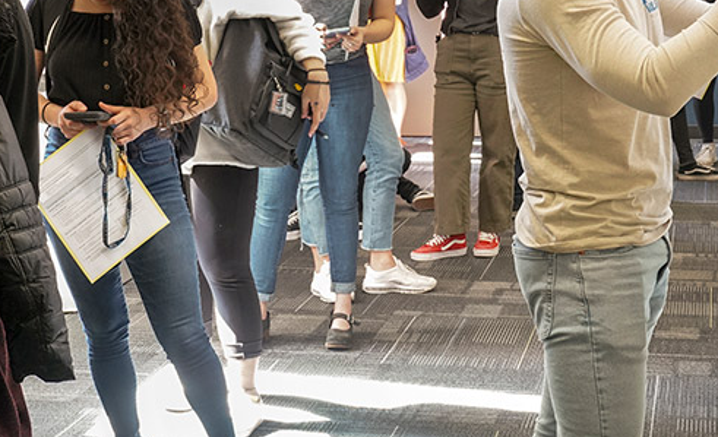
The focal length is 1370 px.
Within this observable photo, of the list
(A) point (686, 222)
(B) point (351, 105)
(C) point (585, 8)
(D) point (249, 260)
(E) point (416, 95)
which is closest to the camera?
(C) point (585, 8)

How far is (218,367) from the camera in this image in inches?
124

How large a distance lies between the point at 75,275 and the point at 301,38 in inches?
36.4

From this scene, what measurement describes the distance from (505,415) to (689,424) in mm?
495

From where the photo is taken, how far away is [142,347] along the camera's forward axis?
4458mm

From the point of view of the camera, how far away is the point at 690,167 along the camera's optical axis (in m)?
7.06

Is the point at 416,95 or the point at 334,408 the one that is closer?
the point at 334,408

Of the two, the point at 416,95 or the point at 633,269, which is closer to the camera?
the point at 633,269

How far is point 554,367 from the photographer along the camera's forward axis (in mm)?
2134

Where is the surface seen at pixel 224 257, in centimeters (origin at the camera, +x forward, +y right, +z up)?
(350, -34, -10)

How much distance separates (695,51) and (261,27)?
6.07 feet

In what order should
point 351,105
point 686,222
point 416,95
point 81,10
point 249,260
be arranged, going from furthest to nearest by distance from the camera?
point 416,95 > point 686,222 > point 351,105 > point 249,260 > point 81,10

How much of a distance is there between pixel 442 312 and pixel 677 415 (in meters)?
1.29

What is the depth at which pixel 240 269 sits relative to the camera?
3549 mm

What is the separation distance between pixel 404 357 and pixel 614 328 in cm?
226

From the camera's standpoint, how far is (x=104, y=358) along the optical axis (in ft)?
10.1

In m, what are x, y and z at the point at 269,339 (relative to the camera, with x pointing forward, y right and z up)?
(4.54, -0.30, -0.40)

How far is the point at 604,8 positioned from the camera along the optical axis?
1.94 metres

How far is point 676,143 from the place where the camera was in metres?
6.98

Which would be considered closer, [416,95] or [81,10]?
[81,10]

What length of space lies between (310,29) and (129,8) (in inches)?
33.5

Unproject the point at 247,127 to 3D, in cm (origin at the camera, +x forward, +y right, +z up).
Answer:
(341, -28, 22)

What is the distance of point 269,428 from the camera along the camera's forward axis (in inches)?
147
